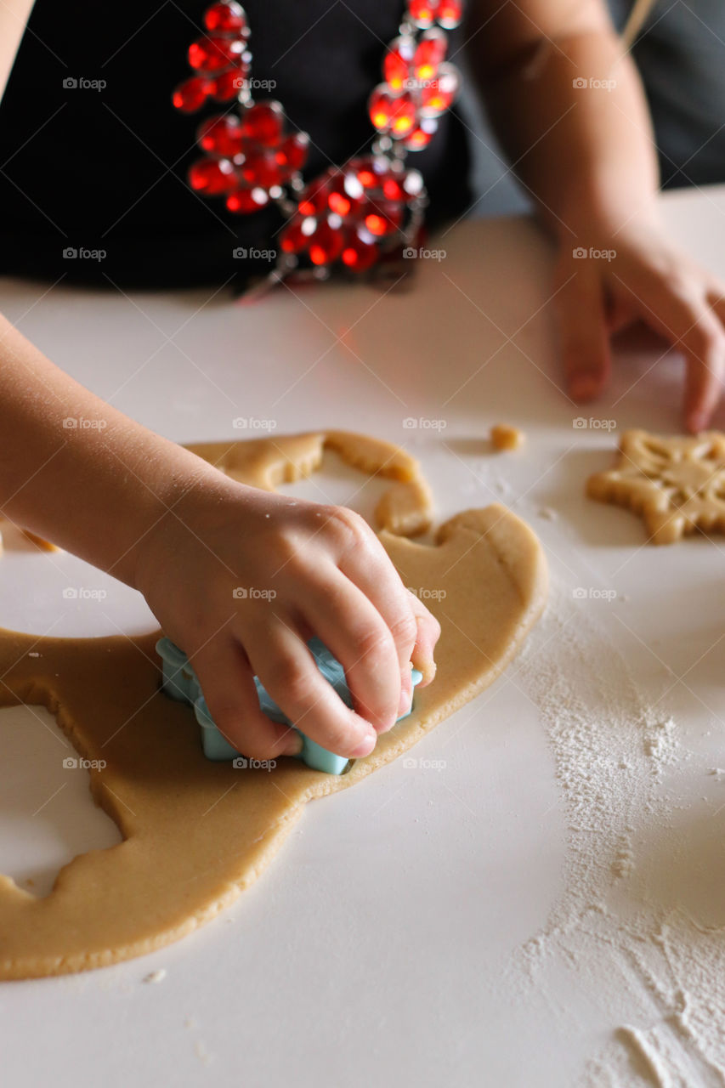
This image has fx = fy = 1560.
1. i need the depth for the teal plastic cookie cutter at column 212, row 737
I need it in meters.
0.440 m
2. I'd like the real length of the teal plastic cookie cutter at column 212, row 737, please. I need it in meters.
0.070 m
